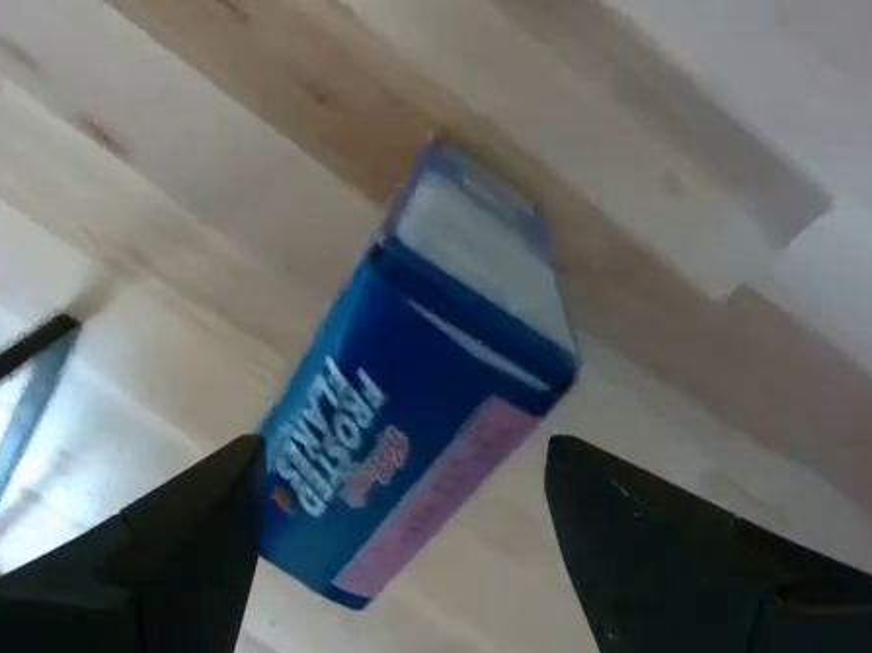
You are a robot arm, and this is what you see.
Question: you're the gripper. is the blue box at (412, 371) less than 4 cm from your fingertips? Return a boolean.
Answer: True

